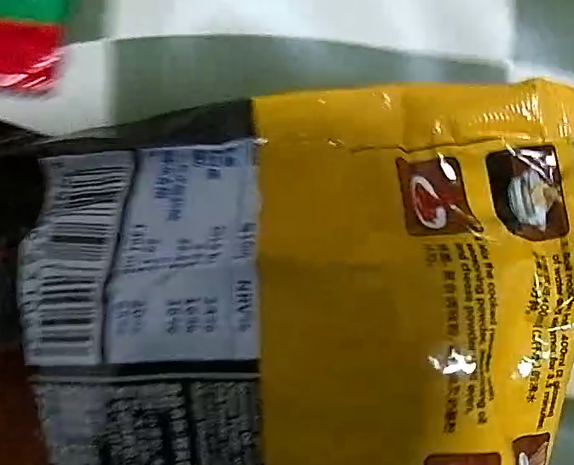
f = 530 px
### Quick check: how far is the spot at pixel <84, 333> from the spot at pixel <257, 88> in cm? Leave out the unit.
6

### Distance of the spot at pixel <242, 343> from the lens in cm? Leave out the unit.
7

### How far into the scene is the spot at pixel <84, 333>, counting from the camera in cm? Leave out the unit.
7

